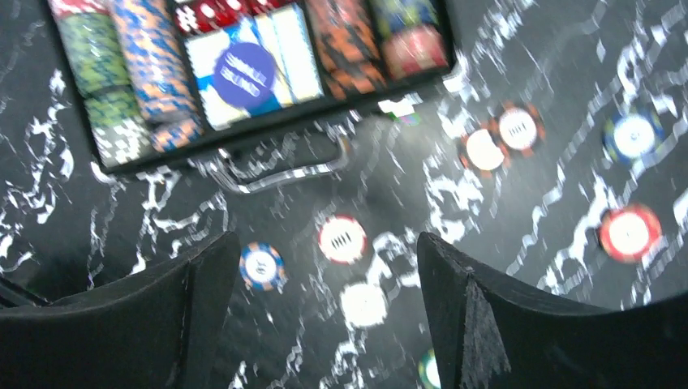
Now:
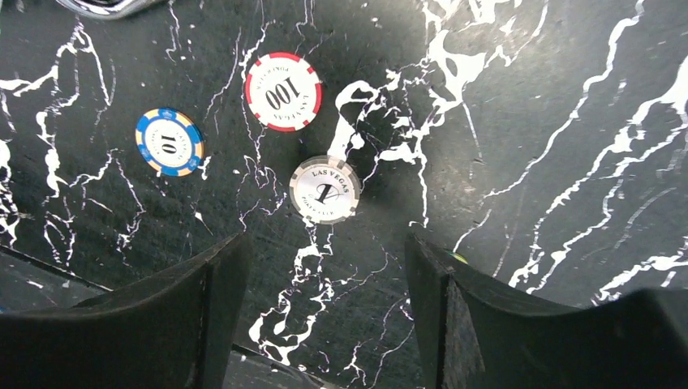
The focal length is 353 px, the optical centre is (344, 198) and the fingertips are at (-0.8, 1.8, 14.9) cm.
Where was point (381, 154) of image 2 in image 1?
[403, 282]
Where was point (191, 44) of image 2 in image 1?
[288, 210]
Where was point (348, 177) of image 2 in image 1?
[381, 296]
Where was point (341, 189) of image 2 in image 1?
[376, 304]
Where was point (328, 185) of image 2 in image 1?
[367, 301]
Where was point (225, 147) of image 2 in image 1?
[299, 272]
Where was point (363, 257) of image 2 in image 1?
[387, 354]
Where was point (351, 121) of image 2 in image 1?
[384, 259]
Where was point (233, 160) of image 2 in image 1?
[303, 281]
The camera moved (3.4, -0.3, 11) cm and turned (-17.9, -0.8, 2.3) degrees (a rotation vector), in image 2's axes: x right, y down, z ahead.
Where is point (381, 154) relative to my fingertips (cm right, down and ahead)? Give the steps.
Match in image 1: (403, 282)
Lens distortion: small
Without the rotation = (403, 282) rotated by (17.9, 0.8, -2.3) degrees = (408, 168)
Disparity in x = 408 - 381 = 27 px
Pixels from centre = 408 - 344 = 64 px
Depth = (focal length · move right - pixels from centre · move ahead) / disparity = (353 · 3.4 - 64 · 11) / 27 = (1200.2 - 704) / 27 = 496.2 / 27 = 18.4 cm
Right of the camera = (x - centre x) · depth / focal length = (381 - 344) · 18.4 / 353 = 1.9 cm
Down from the camera = (y - centre y) · depth / focal length = (154 - 198) · 18.4 / 353 = -2.3 cm
Offset = (right, down, depth) - fingertips = (1.9, -2.3, 18.4) - (-0.8, 1.8, 14.9) = (2.7, -4.1, 3.5) cm
Would closing now pinch that exact spot? no
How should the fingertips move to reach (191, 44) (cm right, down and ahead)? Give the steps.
Match in image 1: (288, 210)
Lens distortion: small
Without the rotation = (288, 210) rotated by (17.9, 0.8, -2.3) degrees = (289, 100)
Disparity in x = 289 - 191 = 98 px
Pixels from centre = 289 - 344 = -55 px
Depth = (focal length · move right - pixels from centre · move ahead) / disparity = (353 · 3.4 - (-55) · 11) / 98 = (1200.2 - (-605)) / 98 = 1805.2 / 98 = 18.4 cm
Right of the camera = (x - centre x) · depth / focal length = (191 - 344) · 18.4 / 353 = -8.0 cm
Down from the camera = (y - centre y) · depth / focal length = (44 - 198) · 18.4 / 353 = -8.0 cm
Offset = (right, down, depth) - fingertips = (-8.0, -8.0, 18.4) - (-0.8, 1.8, 14.9) = (-7.2, -9.8, 3.5) cm
Would closing now pinch that exact spot? no
